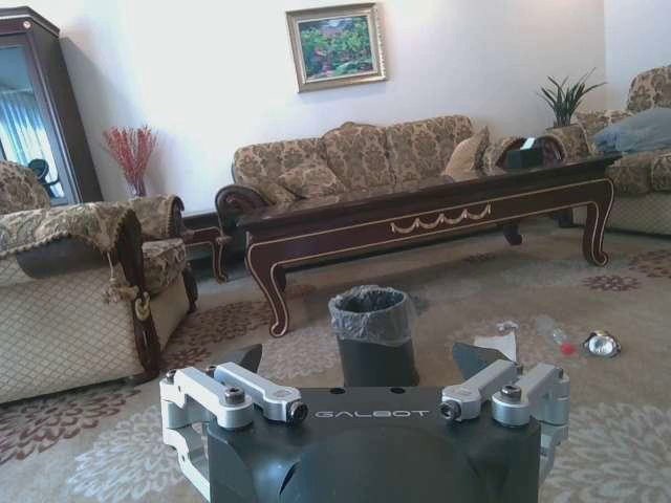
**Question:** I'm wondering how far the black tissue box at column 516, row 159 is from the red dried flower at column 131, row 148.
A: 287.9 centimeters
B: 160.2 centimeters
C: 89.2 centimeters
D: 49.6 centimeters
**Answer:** A: 287.9 centimeters

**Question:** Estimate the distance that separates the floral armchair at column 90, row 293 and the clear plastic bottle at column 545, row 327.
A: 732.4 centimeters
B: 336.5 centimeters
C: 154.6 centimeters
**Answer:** C: 154.6 centimeters

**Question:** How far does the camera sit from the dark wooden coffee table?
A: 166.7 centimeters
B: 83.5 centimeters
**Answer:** A: 166.7 centimeters

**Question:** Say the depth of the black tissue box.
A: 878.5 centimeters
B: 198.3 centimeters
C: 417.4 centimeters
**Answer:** B: 198.3 centimeters

